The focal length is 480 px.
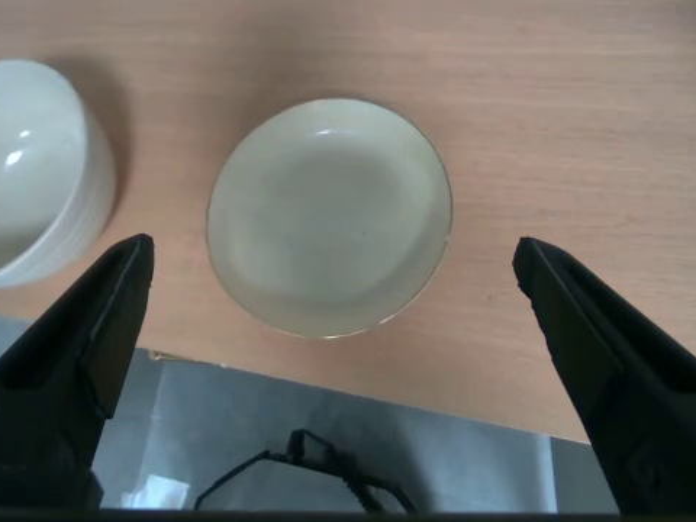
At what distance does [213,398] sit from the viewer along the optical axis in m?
1.04

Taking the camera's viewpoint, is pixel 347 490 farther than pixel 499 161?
Yes

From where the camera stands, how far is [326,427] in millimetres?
977

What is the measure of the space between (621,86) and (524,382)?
18.4 cm

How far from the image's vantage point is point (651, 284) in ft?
0.86

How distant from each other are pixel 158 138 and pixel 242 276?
0.14 meters

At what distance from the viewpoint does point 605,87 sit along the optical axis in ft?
0.96

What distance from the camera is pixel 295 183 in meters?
0.31

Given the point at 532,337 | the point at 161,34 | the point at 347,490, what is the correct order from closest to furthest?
the point at 532,337 → the point at 161,34 → the point at 347,490

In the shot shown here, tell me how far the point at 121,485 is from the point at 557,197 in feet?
3.64

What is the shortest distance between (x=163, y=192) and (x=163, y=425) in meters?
0.90

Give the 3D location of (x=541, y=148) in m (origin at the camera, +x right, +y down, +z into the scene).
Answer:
(0.115, -0.067, 0.292)

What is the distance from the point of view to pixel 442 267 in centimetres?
28.3

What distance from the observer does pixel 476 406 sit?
26.5 centimetres

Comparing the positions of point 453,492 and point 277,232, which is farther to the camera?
point 453,492

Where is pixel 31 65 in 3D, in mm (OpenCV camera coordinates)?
(-204, -126, 284)

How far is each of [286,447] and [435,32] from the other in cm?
86.2

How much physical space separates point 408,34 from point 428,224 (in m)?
0.14

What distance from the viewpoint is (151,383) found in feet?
3.44

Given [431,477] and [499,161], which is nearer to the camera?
[499,161]

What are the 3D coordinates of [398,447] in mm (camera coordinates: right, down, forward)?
(97, 368, 944)

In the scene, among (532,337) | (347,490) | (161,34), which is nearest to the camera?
(532,337)

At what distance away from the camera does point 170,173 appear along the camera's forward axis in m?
0.34
